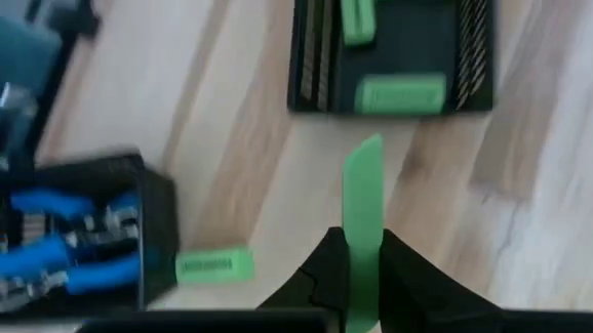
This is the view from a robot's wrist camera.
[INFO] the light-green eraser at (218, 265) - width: 23 mm
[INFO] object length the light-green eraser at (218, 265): 60 mm
